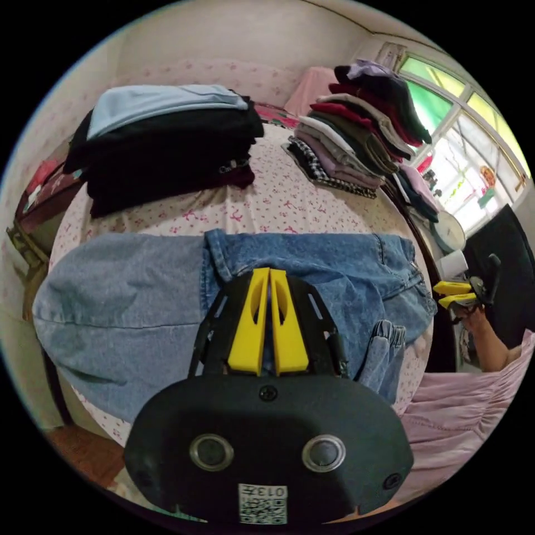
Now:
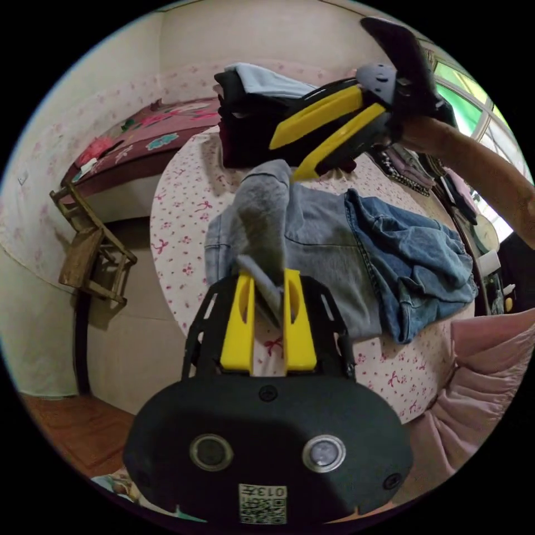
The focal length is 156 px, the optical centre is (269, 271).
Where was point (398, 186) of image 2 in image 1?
[326, 192]
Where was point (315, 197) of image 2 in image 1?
[159, 250]
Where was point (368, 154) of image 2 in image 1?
[293, 157]
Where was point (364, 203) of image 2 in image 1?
[229, 243]
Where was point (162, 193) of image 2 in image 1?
[53, 259]
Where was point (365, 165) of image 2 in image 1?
[281, 172]
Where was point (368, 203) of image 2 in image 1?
[235, 241]
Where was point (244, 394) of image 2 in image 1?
on the gripper
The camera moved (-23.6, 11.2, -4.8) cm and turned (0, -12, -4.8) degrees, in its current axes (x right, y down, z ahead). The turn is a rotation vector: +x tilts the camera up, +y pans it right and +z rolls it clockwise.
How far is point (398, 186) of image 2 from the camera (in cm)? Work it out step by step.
Match in image 1: (326, 192)
Lens distortion: too large to triangulate
Depth: about 47.5 cm
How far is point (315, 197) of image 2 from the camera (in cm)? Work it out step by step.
Match in image 1: (159, 250)
Lens distortion: too large to triangulate
Depth: about 31.5 cm
